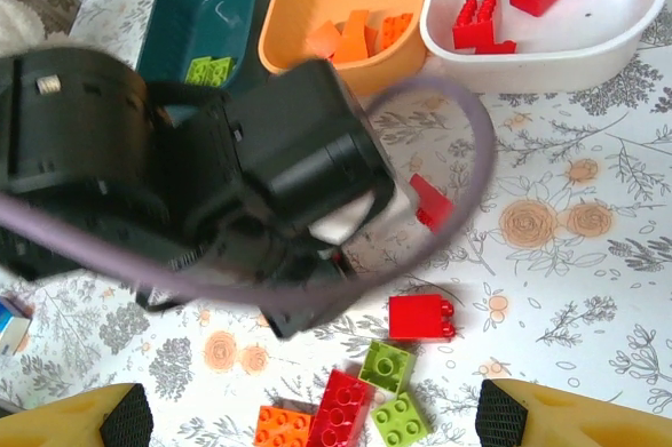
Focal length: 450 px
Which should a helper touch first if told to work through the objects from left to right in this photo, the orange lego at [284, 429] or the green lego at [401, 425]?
The orange lego.
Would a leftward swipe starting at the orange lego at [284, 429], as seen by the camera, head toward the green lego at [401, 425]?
No.
